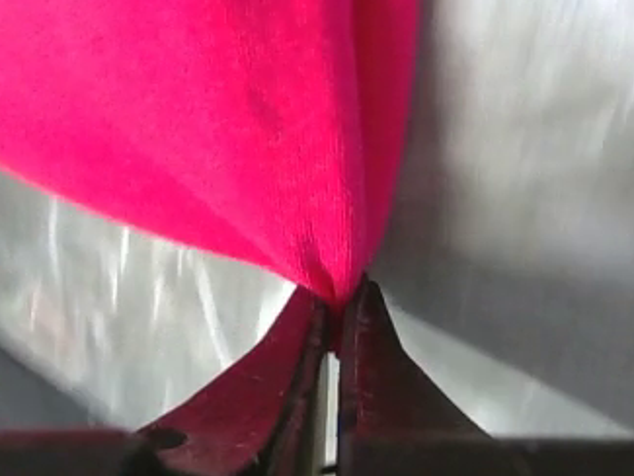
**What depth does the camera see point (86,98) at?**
approx. 159 mm

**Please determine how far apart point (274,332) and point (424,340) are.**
approx. 49 mm

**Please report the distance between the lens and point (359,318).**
approx. 118 mm

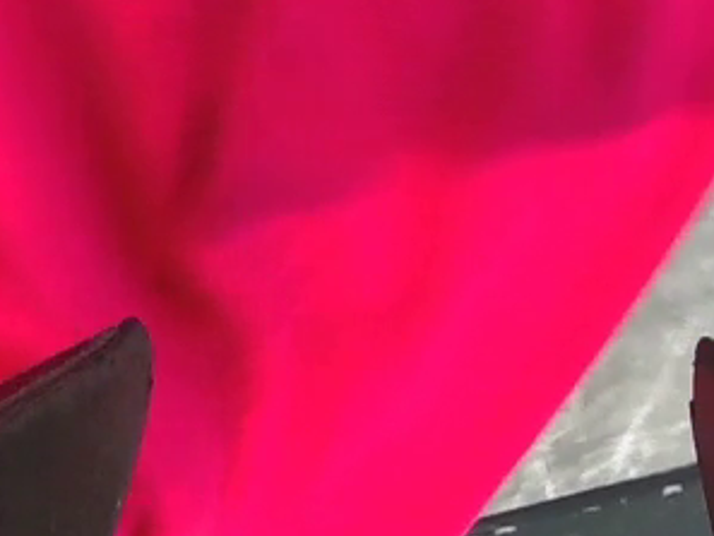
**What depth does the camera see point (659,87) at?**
approx. 192 mm

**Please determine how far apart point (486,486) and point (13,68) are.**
approx. 149 mm

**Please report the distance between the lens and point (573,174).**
approx. 197 mm

